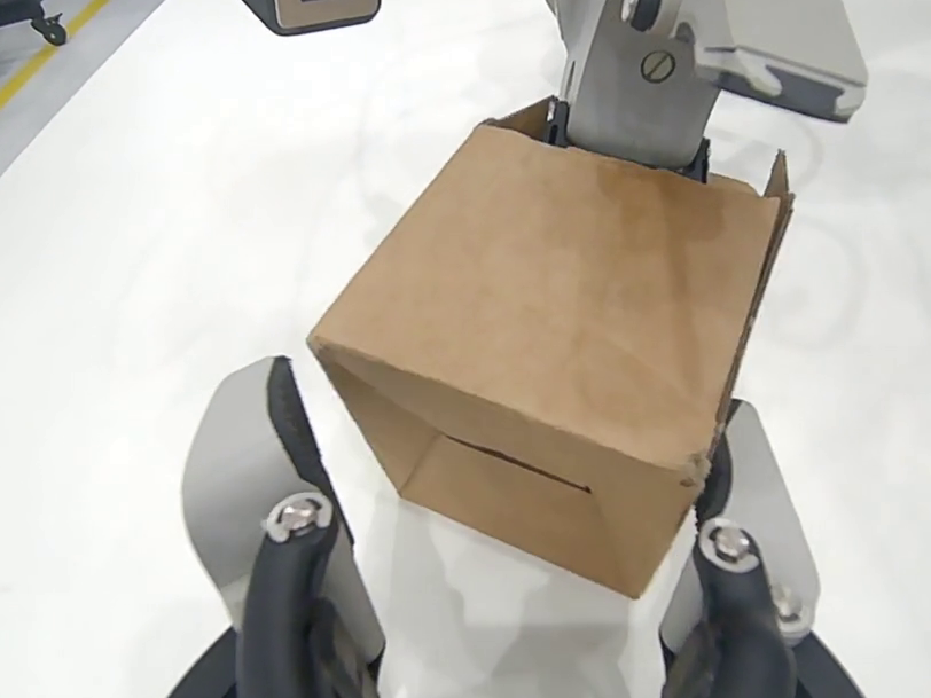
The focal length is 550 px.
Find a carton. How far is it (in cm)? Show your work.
Pixel: (562, 316)
Endpoints: (386, 238), (733, 389)
Size in the image = √((733 − 386)² + (389 − 238)²) = 378 px
True size ≈ 8.1 cm
Depth = focal length × true size / size in the image = 550 × 8.1 / 378 = 11.8 cm
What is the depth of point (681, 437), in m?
0.096
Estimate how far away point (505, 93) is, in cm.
29.8
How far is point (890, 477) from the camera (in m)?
0.174
